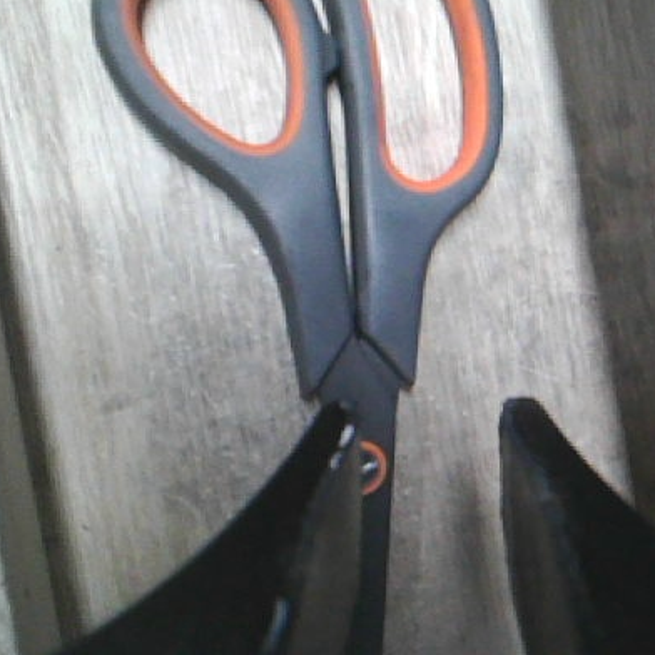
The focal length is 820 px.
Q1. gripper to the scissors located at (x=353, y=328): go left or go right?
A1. Confirmed: left.

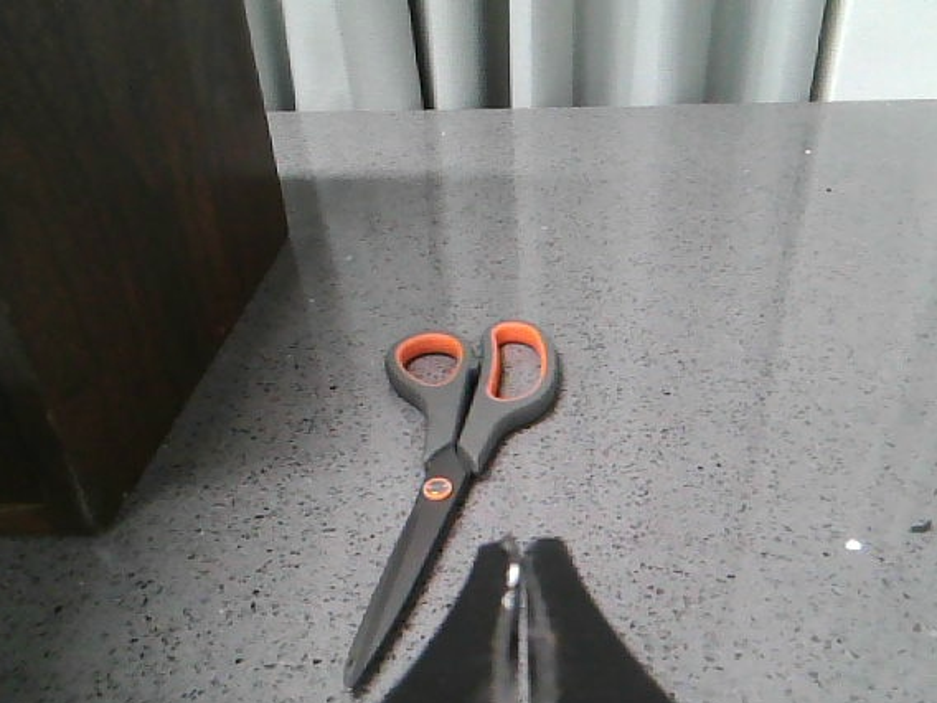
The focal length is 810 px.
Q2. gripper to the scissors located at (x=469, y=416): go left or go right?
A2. Confirmed: left.

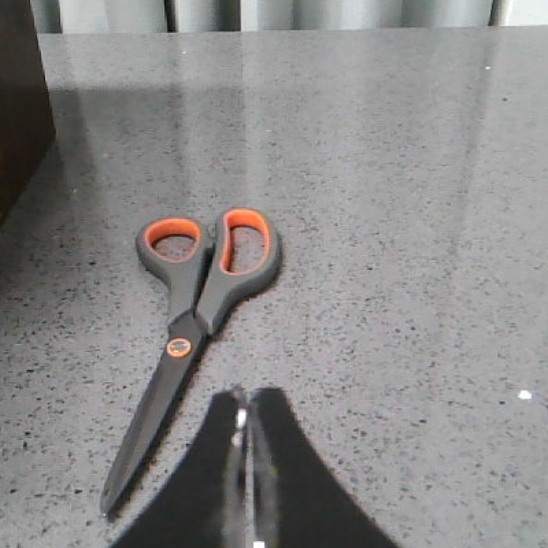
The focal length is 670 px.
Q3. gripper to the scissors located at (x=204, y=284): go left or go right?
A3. Confirmed: left.

